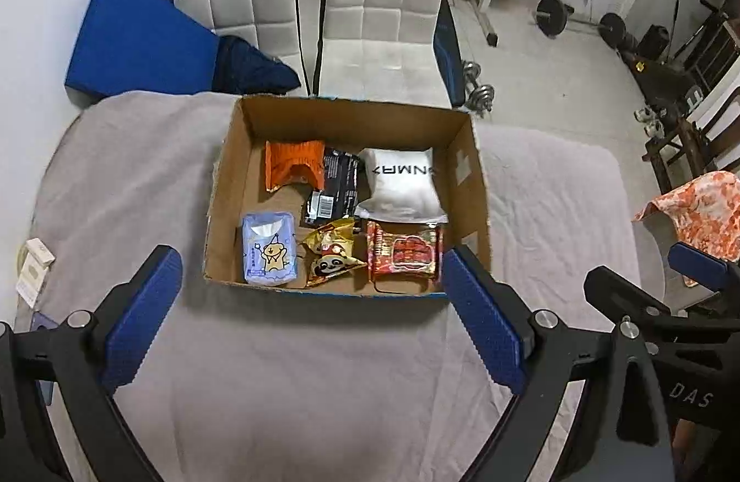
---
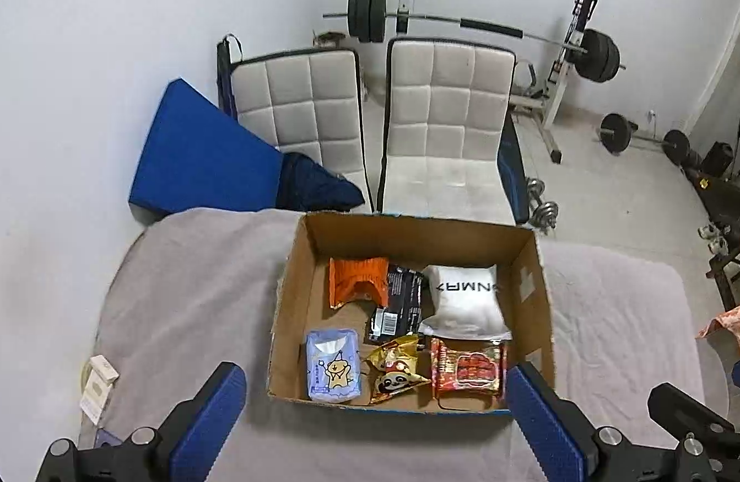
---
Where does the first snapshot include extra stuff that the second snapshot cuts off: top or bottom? bottom
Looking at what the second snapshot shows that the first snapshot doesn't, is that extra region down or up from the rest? up
